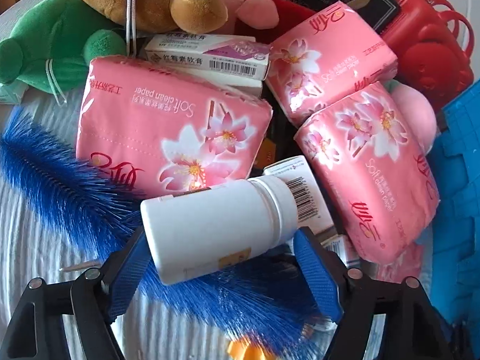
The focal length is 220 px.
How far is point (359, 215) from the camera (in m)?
0.123
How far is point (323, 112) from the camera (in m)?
0.121
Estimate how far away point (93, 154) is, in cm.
12.7
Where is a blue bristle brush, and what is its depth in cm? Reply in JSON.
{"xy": [261, 300], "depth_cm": 11.8}
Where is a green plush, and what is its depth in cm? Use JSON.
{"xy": [61, 30], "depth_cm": 10.9}
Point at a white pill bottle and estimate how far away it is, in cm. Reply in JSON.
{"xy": [206, 230], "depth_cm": 9.2}
